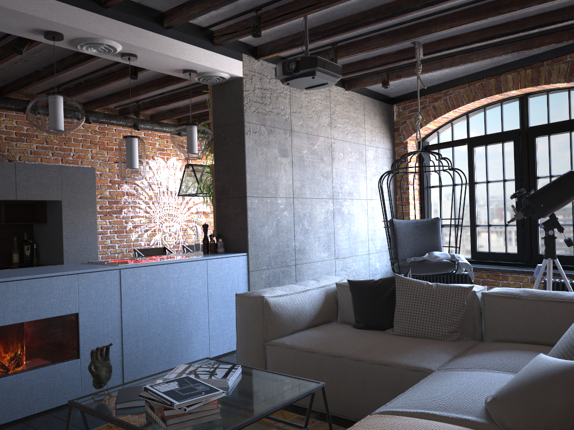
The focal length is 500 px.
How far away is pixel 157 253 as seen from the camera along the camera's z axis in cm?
665

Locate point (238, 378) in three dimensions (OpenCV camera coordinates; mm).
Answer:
(-221, 732, 2265)

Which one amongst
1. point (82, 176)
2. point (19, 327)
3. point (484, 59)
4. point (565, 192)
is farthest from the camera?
point (82, 176)

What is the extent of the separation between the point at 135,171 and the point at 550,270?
3441 mm

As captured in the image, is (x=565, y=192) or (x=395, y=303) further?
(x=565, y=192)

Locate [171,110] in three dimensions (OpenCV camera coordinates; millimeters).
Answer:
(-1609, -1505, 6944)

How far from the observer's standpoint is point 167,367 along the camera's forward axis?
3.73 meters

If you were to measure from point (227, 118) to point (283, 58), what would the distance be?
2.93 ft

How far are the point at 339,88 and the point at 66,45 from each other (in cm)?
308

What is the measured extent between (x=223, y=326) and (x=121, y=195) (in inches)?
135

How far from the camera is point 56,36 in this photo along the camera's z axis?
3282 mm

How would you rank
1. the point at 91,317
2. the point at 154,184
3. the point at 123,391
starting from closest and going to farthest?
the point at 123,391, the point at 91,317, the point at 154,184

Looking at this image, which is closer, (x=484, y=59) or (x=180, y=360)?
(x=180, y=360)

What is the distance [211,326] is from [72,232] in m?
2.44

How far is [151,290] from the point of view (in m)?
3.63

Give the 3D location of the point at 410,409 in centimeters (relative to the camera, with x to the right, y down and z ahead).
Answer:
(47, 73, 190)

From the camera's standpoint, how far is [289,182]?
194 inches

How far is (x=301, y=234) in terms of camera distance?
5.05 metres

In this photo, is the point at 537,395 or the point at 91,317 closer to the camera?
the point at 537,395

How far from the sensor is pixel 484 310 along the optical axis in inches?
119

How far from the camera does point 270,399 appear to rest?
1.99 m

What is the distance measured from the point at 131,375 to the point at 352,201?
10.7 ft

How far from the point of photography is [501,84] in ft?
17.7
